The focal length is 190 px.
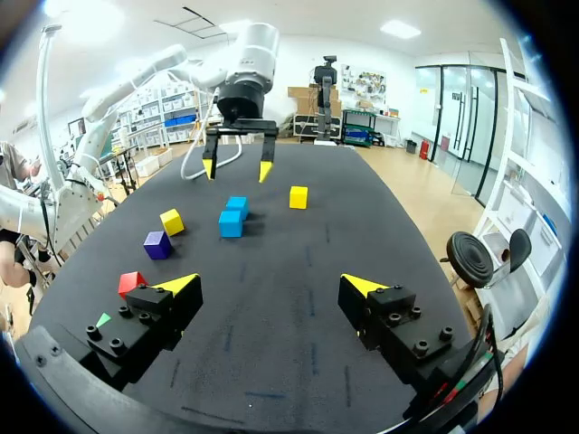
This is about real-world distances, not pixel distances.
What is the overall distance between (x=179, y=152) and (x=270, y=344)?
4.14m

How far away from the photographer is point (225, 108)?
274mm

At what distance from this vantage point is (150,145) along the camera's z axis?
4103 millimetres

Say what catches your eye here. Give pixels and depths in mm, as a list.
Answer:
- purple cube (156,245): 225 mm
- red cube (131,283): 164 mm
- yellow cube (170,221): 275 mm

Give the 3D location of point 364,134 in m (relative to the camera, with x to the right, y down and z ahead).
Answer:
(1.862, -1.632, 3.579)

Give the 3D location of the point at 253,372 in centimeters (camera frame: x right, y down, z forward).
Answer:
(-2.1, 14.6, 12.4)

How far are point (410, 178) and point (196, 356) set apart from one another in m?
3.06

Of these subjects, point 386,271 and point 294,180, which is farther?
point 294,180

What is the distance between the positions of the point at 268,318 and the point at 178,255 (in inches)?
6.30

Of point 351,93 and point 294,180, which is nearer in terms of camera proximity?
point 294,180

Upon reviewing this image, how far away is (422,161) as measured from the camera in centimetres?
311.1

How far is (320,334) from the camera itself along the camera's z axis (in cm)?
15.7

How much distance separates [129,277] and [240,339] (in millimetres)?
151

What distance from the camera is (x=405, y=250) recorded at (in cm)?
24.4

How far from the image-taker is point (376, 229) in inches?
11.49

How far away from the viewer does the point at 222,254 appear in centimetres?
25.3

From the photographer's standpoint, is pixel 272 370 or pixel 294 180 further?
pixel 294 180

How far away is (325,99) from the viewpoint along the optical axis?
2164 millimetres
